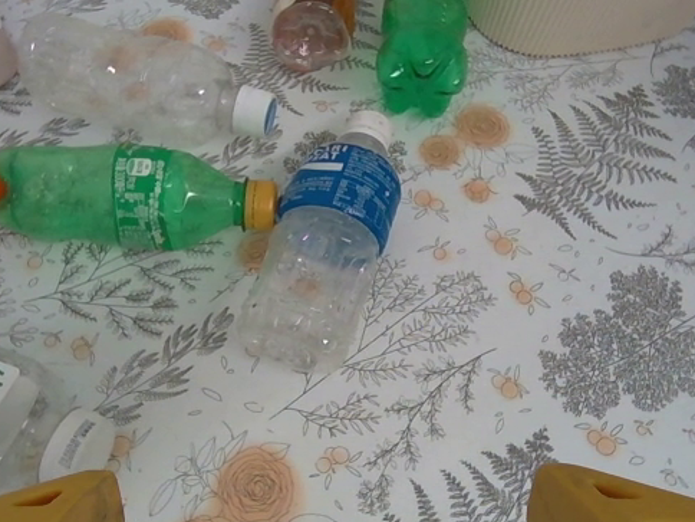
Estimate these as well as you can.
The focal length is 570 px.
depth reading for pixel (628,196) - 403 millimeters
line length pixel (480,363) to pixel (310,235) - 128 millimeters
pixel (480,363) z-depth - 336 millimeters
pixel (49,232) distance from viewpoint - 318 millimeters
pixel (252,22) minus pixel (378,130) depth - 98 millimeters
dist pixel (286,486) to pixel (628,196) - 300 millimeters
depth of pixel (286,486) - 294 millimeters
